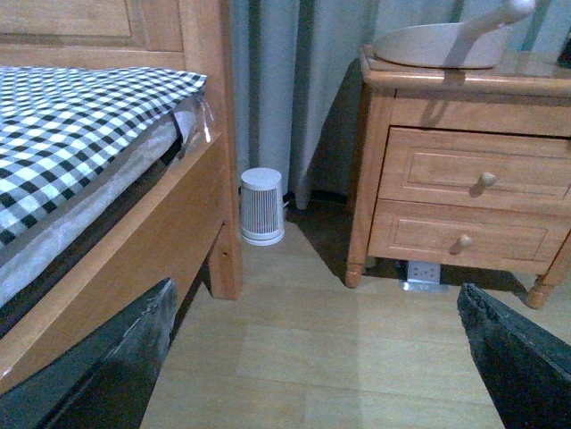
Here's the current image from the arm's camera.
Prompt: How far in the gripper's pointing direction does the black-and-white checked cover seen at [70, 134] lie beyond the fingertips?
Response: ~210 mm

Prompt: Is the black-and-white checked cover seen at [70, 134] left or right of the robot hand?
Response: left

